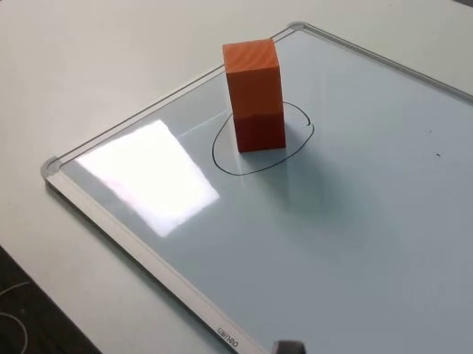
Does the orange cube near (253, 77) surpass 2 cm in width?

yes

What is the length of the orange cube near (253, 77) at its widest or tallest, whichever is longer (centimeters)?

10.6 cm

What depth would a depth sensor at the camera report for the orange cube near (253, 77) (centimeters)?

49.9 cm

